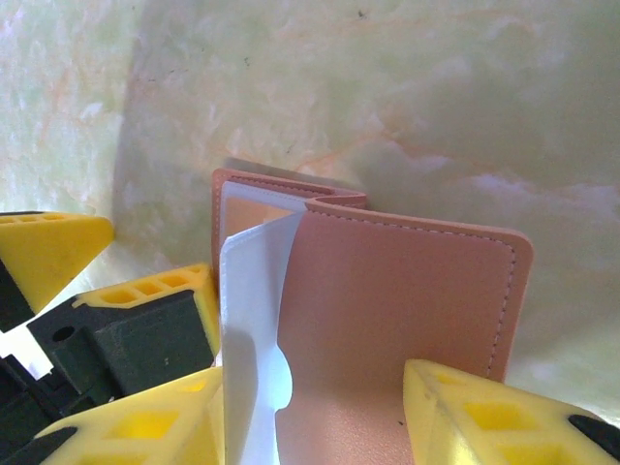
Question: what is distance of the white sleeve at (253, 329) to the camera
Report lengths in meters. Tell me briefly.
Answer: It's roughly 0.103 m from the lens.

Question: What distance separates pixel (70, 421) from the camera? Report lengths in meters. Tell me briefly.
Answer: It's roughly 0.066 m from the lens.

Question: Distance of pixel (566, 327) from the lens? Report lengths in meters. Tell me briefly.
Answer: That's 0.101 m.

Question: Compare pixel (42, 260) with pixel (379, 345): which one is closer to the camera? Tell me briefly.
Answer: It's pixel (379, 345).

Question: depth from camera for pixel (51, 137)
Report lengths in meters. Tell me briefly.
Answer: The depth is 0.268 m.

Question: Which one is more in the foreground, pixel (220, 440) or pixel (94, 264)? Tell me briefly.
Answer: Pixel (220, 440) is closest.

